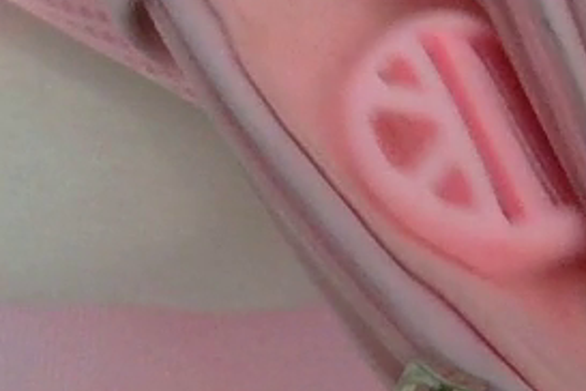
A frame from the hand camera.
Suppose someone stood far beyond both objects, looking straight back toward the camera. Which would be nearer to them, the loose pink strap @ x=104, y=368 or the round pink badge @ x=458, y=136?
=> the loose pink strap
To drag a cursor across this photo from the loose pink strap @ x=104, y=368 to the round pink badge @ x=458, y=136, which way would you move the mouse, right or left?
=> right
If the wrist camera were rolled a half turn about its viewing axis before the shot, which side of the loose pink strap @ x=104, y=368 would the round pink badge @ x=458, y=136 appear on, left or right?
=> left
